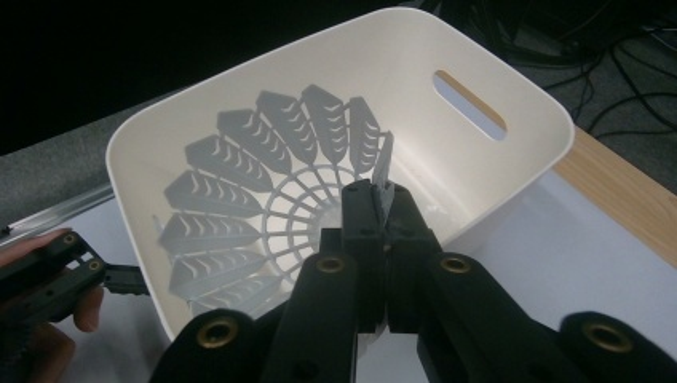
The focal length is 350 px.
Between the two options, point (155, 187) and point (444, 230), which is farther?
point (444, 230)

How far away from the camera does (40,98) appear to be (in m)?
1.005

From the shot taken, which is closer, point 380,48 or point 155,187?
point 155,187

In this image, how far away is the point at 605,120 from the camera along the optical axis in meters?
1.245

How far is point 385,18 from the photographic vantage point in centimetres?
28.4

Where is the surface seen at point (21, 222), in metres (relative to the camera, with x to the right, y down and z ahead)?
(-1.004, 0.101, 1.094)

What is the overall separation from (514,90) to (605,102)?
54.93 inches

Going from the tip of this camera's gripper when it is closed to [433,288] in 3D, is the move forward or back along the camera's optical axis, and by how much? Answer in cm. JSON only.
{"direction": "back", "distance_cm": 4.5}

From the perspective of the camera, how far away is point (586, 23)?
1.209 meters

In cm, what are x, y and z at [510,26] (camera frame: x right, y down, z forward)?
(67.0, -64.1, 134.0)

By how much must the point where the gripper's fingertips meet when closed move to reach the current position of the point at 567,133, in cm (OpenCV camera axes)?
(13.0, -4.2, 9.7)

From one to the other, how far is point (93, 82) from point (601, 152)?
1273mm

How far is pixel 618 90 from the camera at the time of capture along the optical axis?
4.330 ft

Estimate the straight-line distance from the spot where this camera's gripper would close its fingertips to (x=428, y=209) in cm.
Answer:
24.6

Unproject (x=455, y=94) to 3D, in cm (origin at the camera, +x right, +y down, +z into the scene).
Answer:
(14.9, -12.2, 43.8)

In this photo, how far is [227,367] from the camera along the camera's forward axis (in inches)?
1.99

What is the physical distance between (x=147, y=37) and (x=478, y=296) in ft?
4.100

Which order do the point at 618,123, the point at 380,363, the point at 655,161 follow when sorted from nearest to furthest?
the point at 380,363
the point at 655,161
the point at 618,123

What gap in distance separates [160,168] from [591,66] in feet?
5.545

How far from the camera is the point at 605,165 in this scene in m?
0.394

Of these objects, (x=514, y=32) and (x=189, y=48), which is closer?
(x=189, y=48)

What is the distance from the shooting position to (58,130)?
43.48 inches

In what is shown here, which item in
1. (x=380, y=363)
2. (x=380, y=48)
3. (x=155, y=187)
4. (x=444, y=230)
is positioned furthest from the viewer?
(x=444, y=230)

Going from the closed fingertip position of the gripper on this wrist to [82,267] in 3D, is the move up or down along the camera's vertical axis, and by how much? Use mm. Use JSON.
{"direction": "down", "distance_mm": 37}

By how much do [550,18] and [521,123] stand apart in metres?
1.458

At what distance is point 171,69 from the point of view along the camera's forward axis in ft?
3.819

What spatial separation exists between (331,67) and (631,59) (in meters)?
1.690
